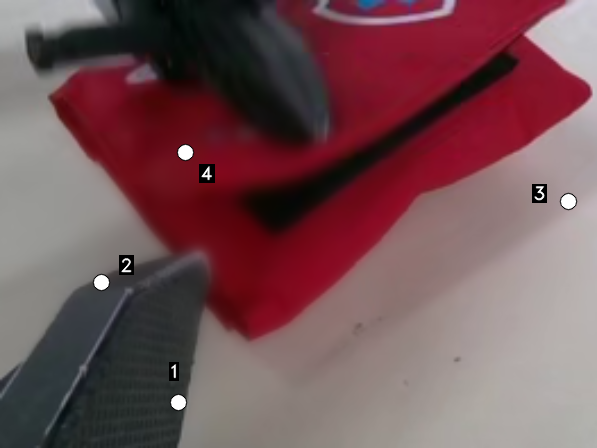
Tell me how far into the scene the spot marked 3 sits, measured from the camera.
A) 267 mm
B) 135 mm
A

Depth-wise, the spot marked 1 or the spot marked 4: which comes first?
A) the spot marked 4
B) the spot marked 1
B

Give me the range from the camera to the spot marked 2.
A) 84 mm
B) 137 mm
A

